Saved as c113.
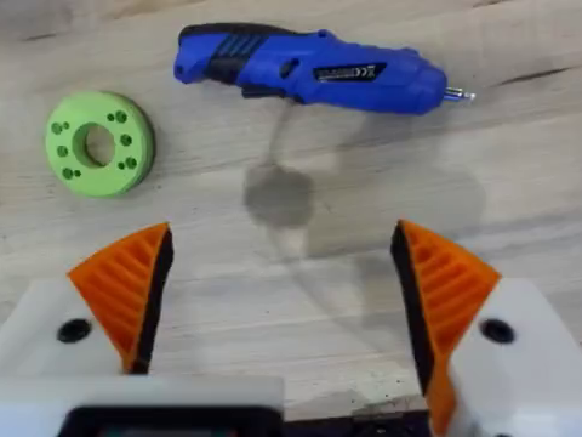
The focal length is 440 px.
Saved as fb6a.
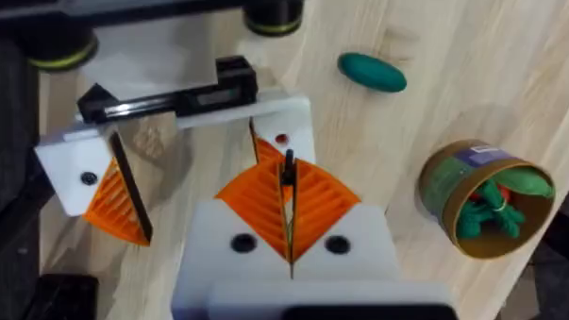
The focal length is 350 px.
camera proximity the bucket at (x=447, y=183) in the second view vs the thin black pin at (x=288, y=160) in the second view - The thin black pin.
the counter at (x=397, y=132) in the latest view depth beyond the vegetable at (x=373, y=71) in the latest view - 69 millimeters.
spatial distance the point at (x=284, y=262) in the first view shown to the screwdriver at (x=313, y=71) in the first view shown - 165 millimeters.
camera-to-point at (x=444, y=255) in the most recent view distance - 575 millimeters.
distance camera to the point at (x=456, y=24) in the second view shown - 422 millimeters.
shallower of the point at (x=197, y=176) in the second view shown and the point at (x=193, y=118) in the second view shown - The point at (x=193, y=118) in the second view shown.
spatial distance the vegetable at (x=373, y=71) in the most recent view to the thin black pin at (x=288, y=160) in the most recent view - 250 millimeters.
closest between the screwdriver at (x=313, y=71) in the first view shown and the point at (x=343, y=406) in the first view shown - The screwdriver at (x=313, y=71) in the first view shown.
